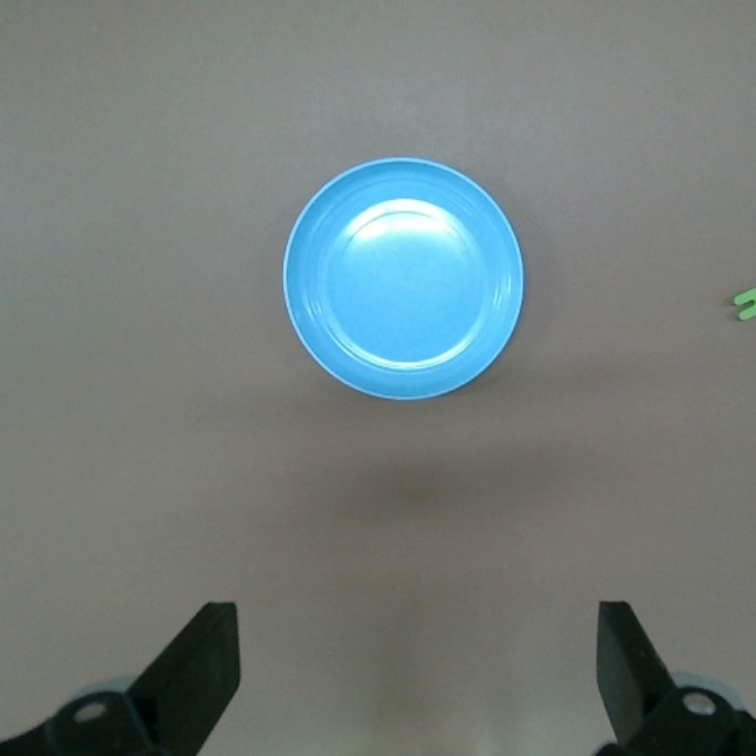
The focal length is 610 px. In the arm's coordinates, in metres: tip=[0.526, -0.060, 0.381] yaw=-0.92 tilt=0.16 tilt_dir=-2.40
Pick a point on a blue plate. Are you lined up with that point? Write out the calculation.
Blue plate: at (402, 271)
Where the gripper would land: (439, 350)
Gap right in the image ≈ -0.030 m
Gap up in the image ≈ 0.068 m
Image right, in the arm's axes = (cos(yaw), sin(yaw)) = (cos(-0.92), sin(-0.92)) = (0.606, -0.796)
Image up, in the arm's axes = (-sin(yaw), cos(yaw)) = (0.796, 0.606)
Move = gap right × image right + gap up × image up = -0.030 × (0.606, -0.796) + 0.068 × (0.796, 0.606) = (0.036, 0.065) m
New position = tip + move = (0.526, -0.060) + (0.036, 0.065) = (0.562, 0.005) m
Length of the move = √(0.036² + 0.065²) = 0.074 m
Lined up (within 0.02 m)? 0.074 ≥ 0.02, so no
